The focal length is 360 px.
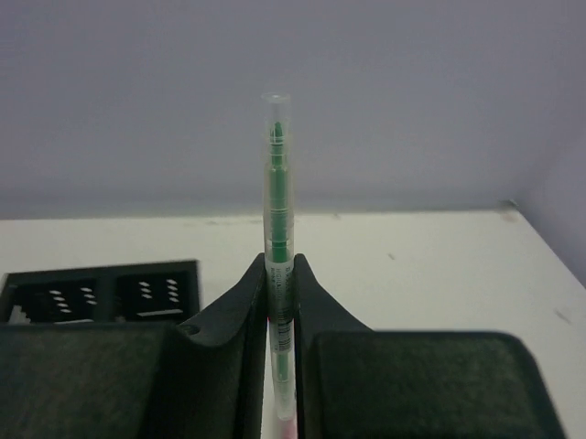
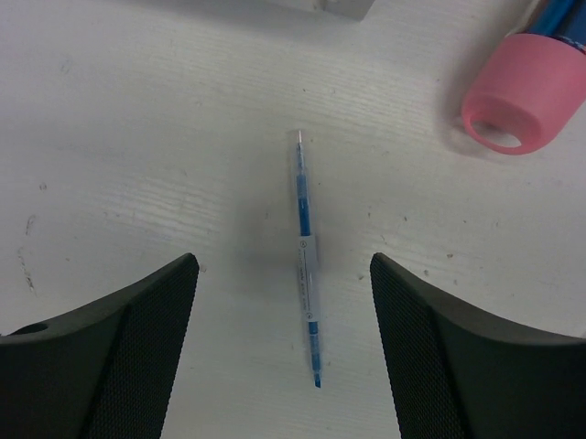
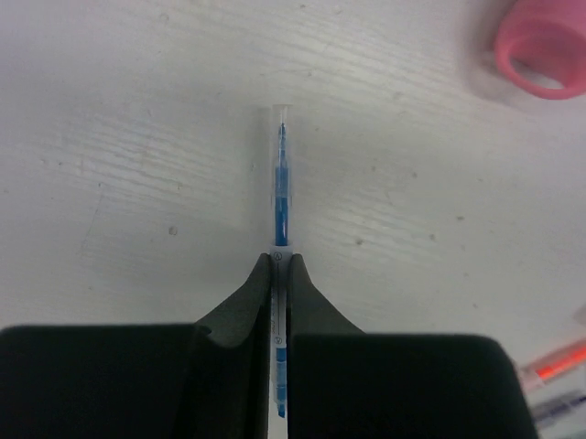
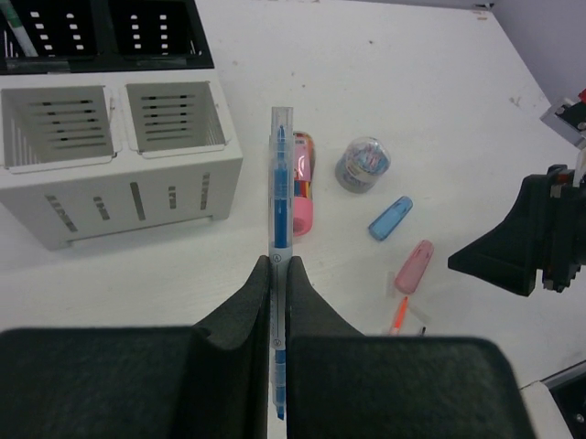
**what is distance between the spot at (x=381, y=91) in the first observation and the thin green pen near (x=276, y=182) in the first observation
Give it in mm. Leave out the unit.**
517

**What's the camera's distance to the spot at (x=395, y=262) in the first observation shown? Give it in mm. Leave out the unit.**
633

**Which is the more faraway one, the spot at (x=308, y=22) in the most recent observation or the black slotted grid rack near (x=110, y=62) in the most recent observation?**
spot at (x=308, y=22) in the most recent observation

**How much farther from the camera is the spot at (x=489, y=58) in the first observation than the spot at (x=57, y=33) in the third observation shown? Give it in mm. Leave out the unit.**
438

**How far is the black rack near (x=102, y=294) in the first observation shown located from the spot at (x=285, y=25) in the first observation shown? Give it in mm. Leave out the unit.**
394

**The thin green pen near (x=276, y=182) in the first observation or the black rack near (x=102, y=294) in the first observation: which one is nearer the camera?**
thin green pen

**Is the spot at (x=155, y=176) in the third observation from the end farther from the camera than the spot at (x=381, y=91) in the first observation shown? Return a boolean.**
False

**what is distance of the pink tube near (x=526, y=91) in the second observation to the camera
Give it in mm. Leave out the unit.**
143

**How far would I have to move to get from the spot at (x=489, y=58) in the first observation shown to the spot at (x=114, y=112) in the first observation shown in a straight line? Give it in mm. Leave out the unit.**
585

